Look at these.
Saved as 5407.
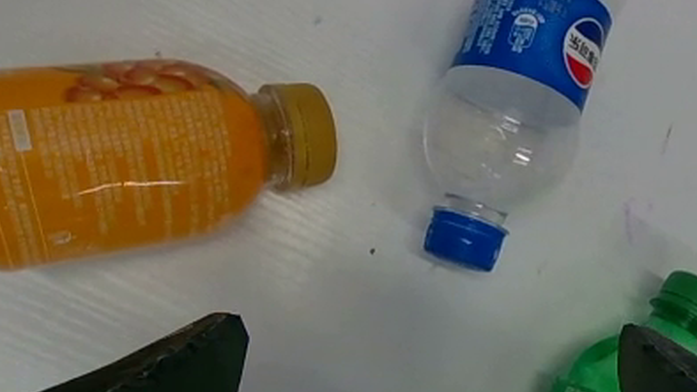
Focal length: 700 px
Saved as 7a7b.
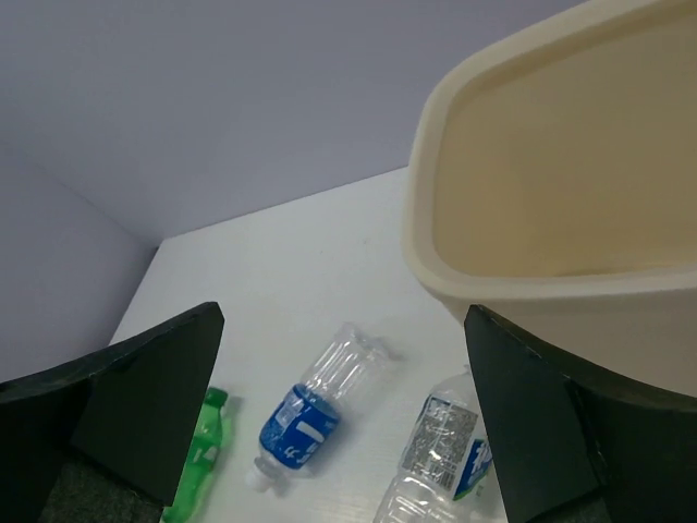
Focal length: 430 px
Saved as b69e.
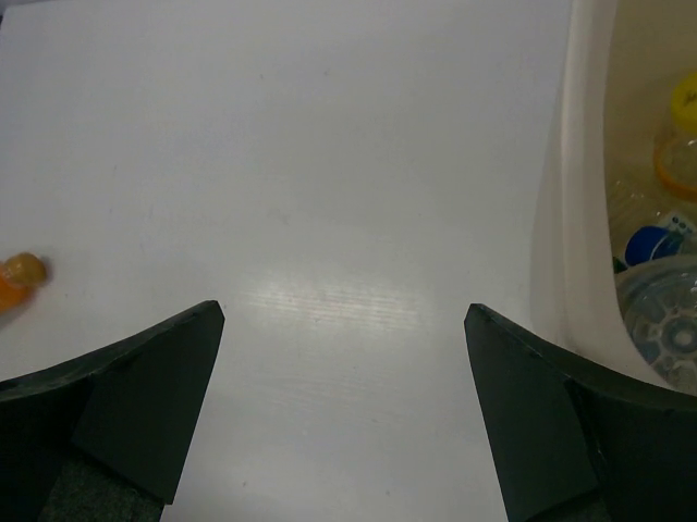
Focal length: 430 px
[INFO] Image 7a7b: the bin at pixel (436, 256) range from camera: 217 millimeters.
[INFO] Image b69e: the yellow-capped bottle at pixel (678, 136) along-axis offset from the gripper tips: 141 millimeters.
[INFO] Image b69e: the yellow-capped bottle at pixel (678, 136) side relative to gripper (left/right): Right.
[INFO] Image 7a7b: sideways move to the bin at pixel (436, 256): Right by 45 millimeters.
